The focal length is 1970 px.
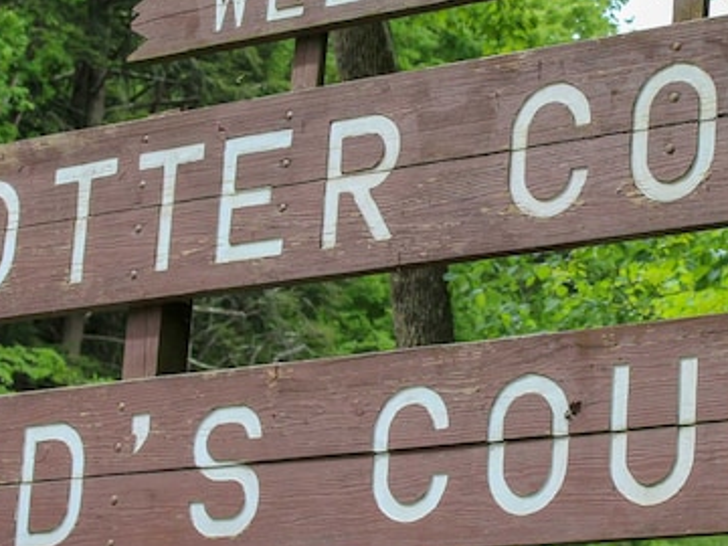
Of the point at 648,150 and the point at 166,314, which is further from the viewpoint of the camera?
the point at 166,314

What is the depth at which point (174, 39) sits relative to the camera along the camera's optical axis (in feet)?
17.4

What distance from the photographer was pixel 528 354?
426cm

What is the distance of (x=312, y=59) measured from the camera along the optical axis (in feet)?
16.7

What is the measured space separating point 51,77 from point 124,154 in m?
21.8

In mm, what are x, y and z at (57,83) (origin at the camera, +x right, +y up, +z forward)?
(-4153, 2581, 27277)

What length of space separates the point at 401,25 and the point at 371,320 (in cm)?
430

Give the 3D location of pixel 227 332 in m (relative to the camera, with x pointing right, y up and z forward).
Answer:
(-1.67, -0.73, 24.55)

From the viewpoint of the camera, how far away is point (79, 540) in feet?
15.9

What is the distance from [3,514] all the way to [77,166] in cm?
90

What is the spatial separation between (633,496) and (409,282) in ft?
20.8

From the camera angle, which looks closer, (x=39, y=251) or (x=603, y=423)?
(x=603, y=423)

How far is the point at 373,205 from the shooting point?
15.2ft

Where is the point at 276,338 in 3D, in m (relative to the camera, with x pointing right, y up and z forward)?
(-1.04, -0.78, 23.72)

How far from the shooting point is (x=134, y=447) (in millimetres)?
4834

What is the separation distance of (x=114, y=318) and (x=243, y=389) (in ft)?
74.2

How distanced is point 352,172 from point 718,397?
1160 mm

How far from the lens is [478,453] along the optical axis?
168 inches

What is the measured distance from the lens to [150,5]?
5.43m

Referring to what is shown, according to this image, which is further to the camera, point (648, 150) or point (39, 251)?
point (39, 251)

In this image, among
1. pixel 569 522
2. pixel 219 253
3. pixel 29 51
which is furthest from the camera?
pixel 29 51

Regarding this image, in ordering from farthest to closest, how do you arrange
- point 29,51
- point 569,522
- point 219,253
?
point 29,51, point 219,253, point 569,522

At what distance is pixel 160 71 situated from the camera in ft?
87.5
